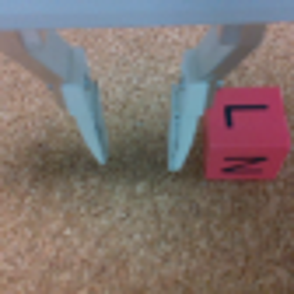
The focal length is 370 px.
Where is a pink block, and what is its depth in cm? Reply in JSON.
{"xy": [246, 134], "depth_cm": 16.2}
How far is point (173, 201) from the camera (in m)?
0.18
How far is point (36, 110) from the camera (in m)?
0.22
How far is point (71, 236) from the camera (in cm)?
17.8
